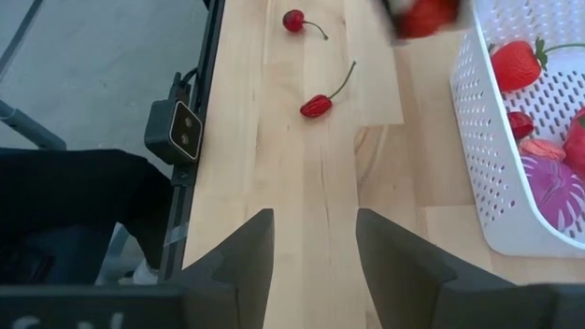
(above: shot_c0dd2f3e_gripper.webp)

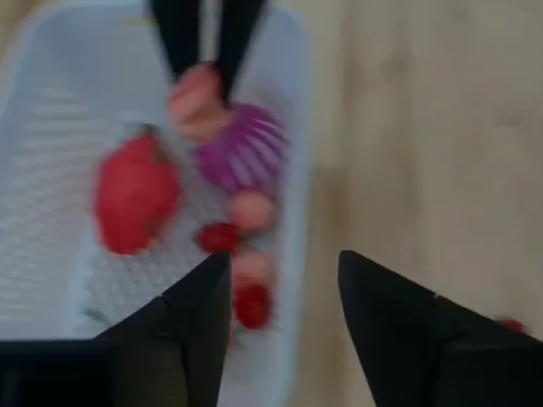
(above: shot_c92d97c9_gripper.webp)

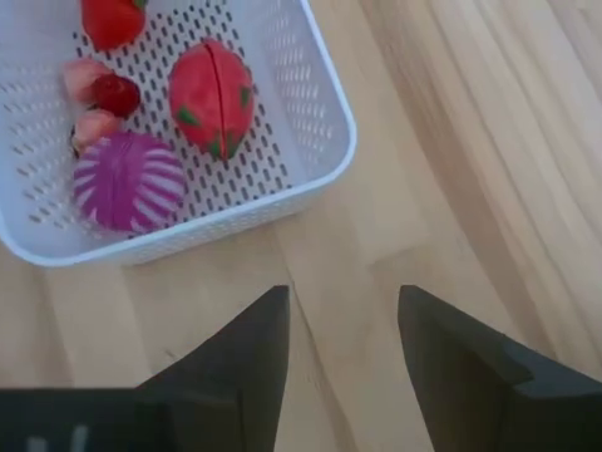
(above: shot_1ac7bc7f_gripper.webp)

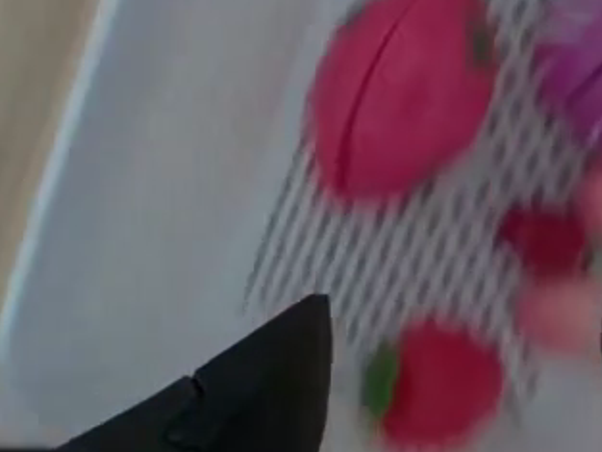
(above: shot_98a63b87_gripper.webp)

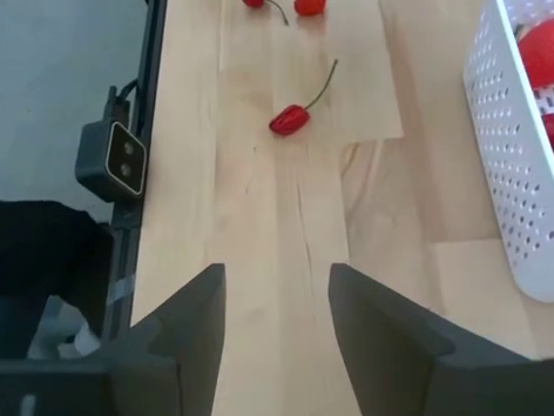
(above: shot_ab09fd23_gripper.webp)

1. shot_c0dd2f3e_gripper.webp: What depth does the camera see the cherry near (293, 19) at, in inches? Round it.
13
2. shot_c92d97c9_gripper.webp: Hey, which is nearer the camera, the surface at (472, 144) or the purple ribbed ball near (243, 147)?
purple ribbed ball near (243, 147)
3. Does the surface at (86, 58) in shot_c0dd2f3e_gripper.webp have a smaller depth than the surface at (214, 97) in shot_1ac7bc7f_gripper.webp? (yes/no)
no
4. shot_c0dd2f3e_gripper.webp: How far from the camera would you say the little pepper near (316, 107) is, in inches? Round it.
11
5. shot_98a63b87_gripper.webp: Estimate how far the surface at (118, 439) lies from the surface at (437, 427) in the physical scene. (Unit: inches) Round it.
6
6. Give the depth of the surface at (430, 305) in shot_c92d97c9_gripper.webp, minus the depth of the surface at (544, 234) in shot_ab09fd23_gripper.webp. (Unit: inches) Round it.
-4
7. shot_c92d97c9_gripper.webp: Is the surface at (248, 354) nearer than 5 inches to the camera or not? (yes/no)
no
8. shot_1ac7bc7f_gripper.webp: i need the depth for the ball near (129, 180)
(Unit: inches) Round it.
8
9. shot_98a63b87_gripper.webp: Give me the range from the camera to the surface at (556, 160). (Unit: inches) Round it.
8
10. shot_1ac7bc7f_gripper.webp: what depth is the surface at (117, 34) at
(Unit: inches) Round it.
10
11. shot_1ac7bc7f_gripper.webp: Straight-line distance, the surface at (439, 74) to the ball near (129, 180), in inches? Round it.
8
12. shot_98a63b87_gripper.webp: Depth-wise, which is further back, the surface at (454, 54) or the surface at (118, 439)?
surface at (454, 54)
